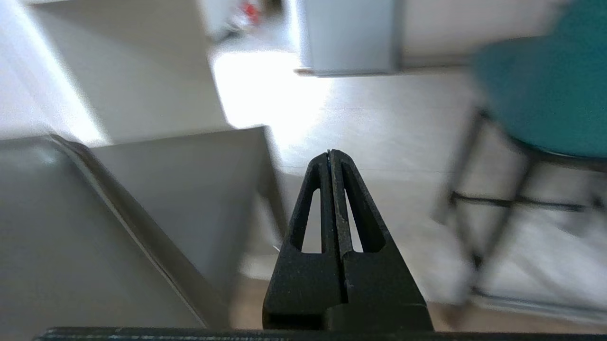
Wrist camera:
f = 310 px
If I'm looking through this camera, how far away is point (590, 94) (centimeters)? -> 38.6 cm.
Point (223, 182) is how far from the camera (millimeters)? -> 466 mm.
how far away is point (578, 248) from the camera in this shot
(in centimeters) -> 96.6 cm.
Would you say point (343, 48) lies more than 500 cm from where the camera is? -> No.
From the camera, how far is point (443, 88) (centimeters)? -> 197.5 cm.
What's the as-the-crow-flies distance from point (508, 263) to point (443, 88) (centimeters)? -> 134.4 cm.
